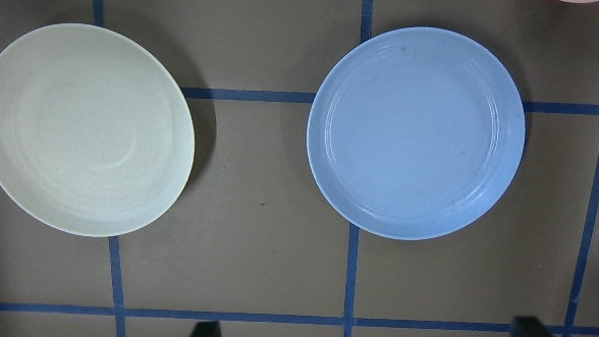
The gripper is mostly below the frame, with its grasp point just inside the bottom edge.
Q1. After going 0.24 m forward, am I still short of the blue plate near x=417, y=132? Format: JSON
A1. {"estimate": true}

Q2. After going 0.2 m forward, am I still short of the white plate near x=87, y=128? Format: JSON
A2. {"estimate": true}

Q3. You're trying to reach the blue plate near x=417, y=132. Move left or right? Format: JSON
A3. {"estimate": "right"}

